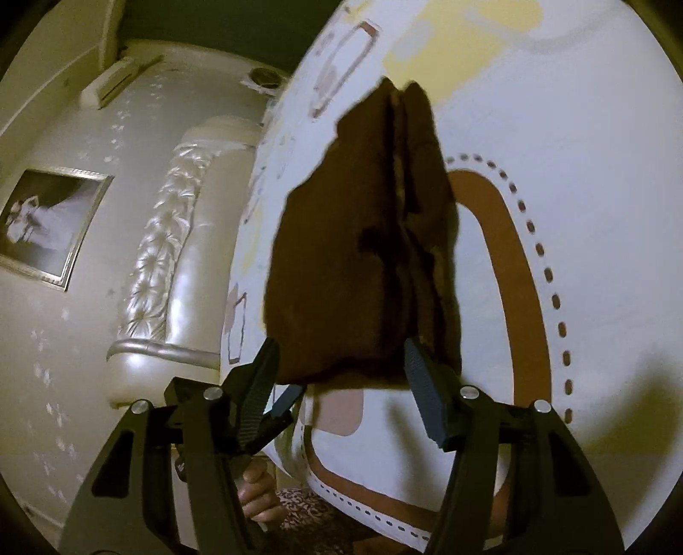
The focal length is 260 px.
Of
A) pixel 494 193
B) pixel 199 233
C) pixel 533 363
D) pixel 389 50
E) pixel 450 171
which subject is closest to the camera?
pixel 533 363

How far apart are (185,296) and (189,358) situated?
27.3 cm

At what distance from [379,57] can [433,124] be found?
235mm

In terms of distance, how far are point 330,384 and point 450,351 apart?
0.442ft

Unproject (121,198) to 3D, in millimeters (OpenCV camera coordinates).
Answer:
(-1410, -487, 1185)

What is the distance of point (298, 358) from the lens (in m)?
0.209

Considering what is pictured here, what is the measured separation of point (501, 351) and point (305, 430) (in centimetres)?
23.2

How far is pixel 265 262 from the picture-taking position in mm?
572

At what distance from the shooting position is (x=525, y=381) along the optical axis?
0.091 m

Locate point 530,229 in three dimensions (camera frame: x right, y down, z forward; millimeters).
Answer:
(92, -22, 103)

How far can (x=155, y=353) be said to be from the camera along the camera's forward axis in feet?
2.726

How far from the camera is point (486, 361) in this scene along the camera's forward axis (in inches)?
4.40

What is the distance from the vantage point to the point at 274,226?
1.858ft

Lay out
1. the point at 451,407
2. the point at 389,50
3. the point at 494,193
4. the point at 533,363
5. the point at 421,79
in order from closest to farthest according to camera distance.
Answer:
the point at 451,407 < the point at 533,363 < the point at 494,193 < the point at 421,79 < the point at 389,50

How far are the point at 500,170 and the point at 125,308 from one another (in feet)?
4.373

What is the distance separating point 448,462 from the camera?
0.108m

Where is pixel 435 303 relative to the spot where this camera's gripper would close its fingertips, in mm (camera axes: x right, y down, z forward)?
(48, -21, 4)

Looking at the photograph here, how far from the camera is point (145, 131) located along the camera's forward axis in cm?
139.5

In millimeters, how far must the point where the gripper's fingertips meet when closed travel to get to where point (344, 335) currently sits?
32

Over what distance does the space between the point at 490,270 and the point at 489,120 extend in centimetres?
10.0

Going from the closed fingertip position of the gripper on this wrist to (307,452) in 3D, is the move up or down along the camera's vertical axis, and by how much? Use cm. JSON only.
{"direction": "down", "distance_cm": 15.9}

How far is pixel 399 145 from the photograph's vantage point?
0.170 m

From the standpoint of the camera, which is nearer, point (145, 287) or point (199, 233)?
point (145, 287)

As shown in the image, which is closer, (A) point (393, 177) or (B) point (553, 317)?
(B) point (553, 317)

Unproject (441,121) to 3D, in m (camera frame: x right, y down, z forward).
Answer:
(0.077, -0.120, 0.169)

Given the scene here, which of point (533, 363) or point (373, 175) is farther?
point (373, 175)

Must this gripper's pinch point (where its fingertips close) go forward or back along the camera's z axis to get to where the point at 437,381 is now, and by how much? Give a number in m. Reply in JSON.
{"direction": "back", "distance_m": 0.050}
